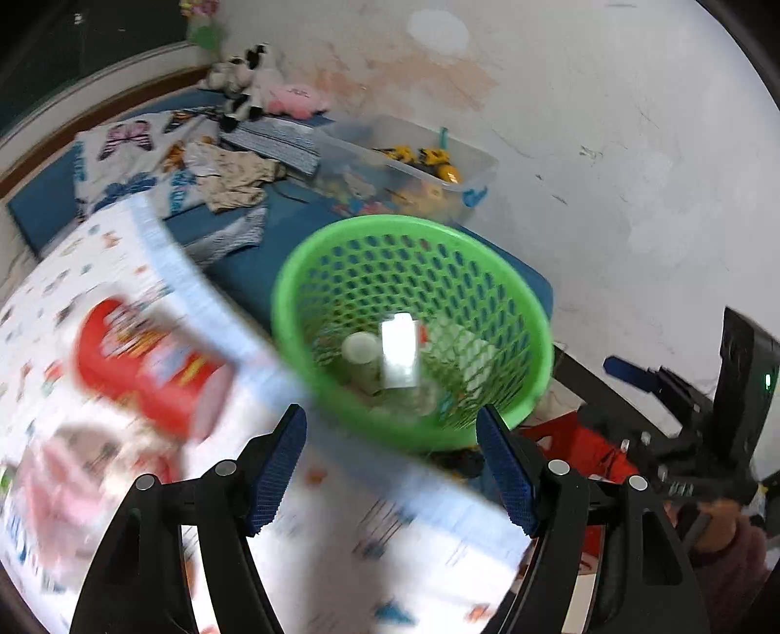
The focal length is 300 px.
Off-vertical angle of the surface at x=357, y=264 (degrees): 8
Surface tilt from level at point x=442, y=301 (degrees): 79
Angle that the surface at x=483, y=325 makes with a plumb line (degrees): 13
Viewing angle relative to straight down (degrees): 37
